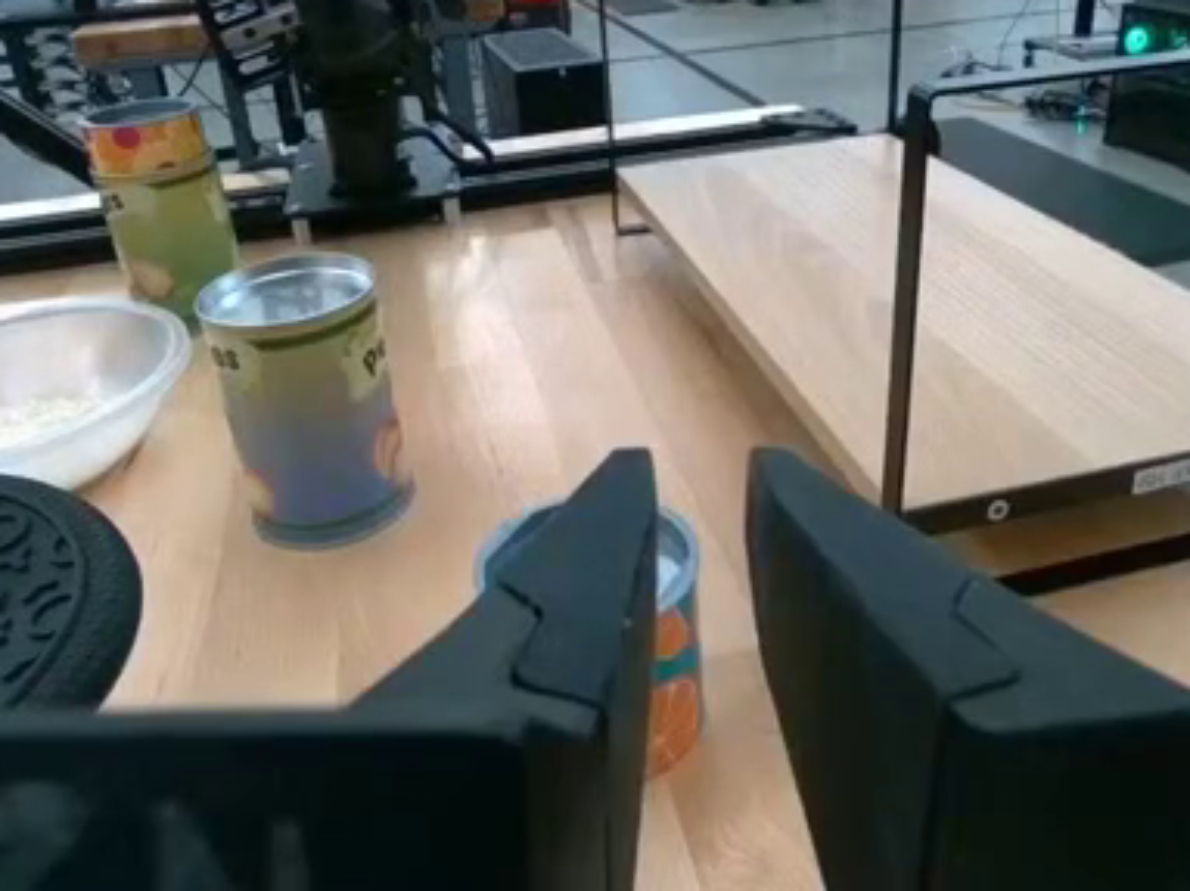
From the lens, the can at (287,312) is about 0.363 m away.
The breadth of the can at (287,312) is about 0.060 m.
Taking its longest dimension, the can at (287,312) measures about 0.113 m.
